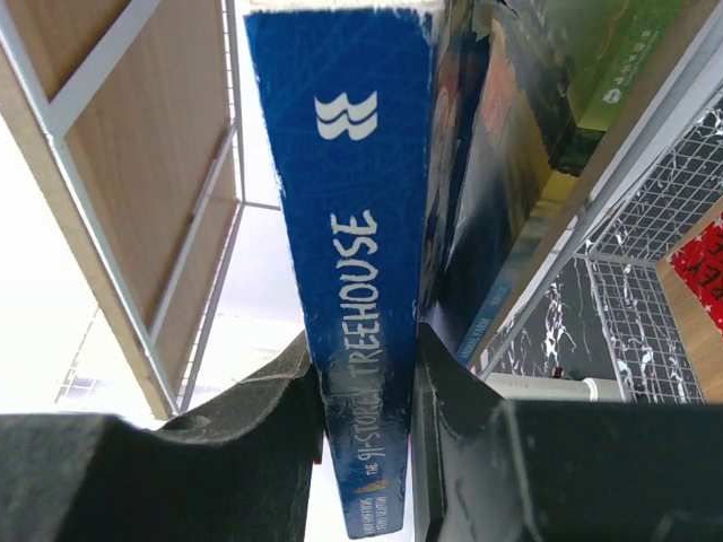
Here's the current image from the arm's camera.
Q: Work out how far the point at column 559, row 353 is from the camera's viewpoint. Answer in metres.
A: 0.644 m
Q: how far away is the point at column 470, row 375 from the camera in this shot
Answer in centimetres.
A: 9.6 cm
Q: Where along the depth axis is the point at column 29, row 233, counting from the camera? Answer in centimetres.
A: 73.5 cm
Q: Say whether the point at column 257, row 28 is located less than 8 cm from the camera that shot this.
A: Yes
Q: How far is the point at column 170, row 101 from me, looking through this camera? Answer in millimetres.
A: 235 mm
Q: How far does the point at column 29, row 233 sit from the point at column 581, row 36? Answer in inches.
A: 31.8 in
